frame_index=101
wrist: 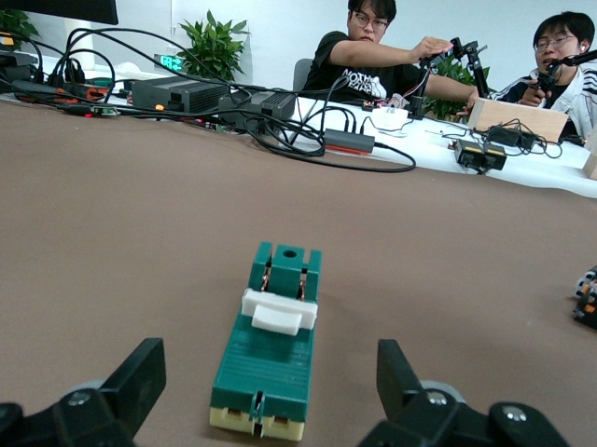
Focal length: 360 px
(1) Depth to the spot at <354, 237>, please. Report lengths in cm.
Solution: Around 36.2 cm.
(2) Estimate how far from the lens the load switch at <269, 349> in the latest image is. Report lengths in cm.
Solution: Around 17.9 cm.
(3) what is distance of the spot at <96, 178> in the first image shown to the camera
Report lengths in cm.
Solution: Around 40.1 cm.
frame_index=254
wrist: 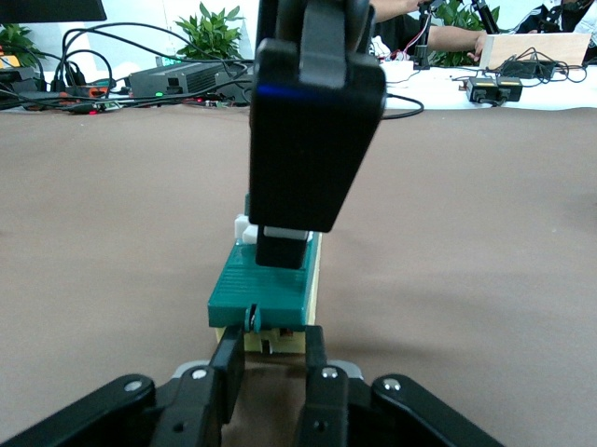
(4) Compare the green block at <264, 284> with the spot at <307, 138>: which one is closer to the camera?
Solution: The spot at <307, 138>.
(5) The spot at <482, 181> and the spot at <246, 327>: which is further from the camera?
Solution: The spot at <482, 181>.
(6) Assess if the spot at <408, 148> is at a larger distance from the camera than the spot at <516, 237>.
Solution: Yes.
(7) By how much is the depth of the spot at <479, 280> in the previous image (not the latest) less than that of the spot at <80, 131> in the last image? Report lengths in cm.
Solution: 21.5 cm.
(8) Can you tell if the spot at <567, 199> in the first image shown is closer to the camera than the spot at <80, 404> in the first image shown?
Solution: No.
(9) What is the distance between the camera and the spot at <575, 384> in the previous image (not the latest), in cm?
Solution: Around 22.7 cm.
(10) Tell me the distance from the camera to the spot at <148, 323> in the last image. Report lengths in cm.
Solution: Around 18.9 cm.
